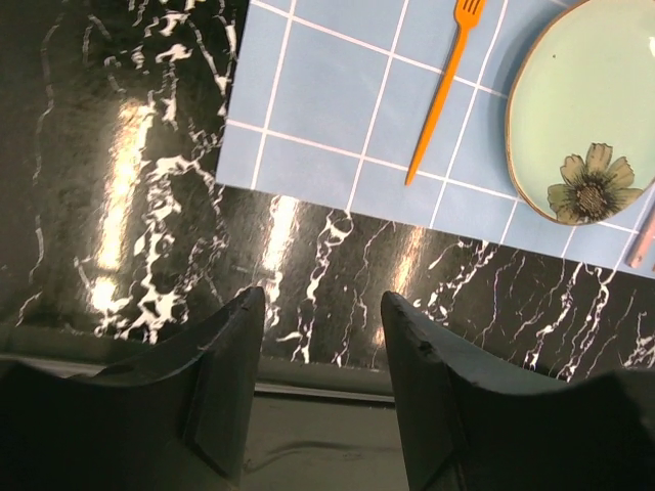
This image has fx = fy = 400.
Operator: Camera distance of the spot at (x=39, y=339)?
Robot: 12.3 inches.
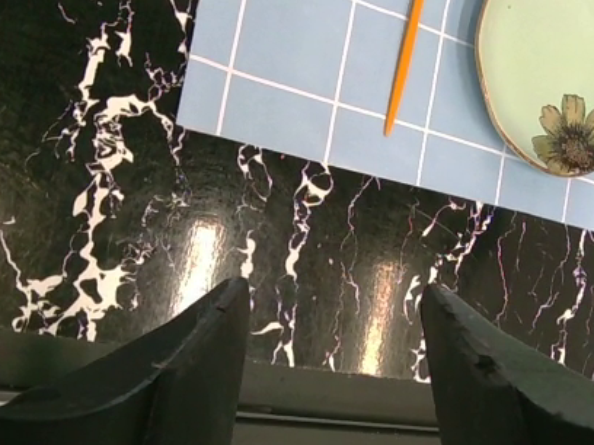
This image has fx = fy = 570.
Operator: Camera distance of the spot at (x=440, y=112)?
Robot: 18.1 inches.
